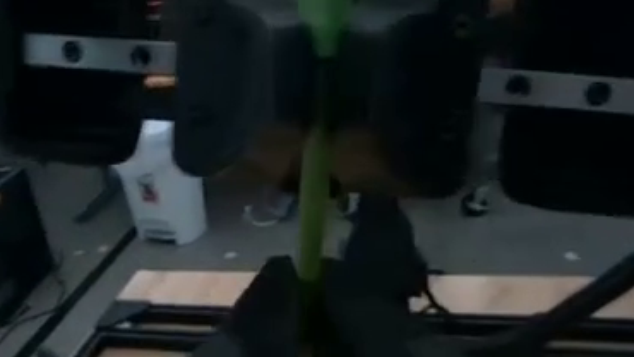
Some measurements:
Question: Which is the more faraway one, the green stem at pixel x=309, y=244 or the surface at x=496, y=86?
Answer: The surface at x=496, y=86

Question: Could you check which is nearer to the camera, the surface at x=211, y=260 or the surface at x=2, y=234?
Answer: The surface at x=2, y=234

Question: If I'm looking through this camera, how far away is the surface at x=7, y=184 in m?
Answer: 2.30 m

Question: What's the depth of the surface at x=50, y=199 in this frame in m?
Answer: 3.39 m

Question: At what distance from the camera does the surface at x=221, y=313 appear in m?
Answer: 0.72 m

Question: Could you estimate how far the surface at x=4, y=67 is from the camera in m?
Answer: 0.16 m

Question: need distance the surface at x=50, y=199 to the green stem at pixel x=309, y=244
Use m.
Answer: 3.71 m

